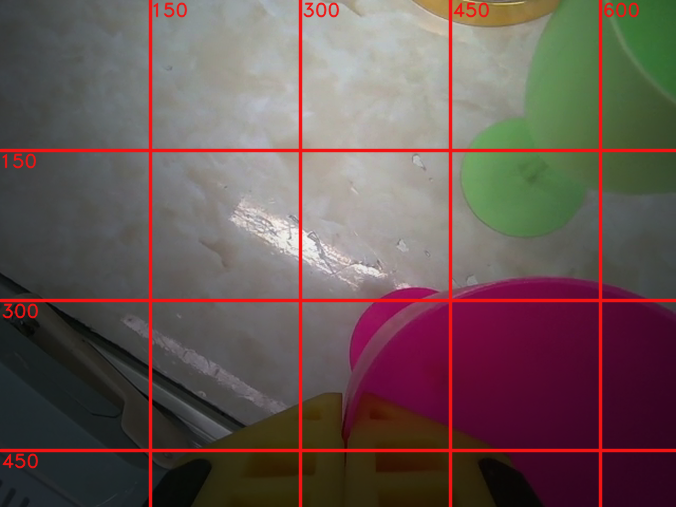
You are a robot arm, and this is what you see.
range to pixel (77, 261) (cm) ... 27.1
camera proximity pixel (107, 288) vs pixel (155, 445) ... pixel (155, 445)
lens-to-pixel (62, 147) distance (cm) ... 27.9
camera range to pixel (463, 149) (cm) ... 25.9
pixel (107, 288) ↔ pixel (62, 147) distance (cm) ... 10.3
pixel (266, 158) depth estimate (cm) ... 26.8
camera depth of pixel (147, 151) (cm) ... 27.5
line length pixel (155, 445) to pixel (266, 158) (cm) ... 18.1
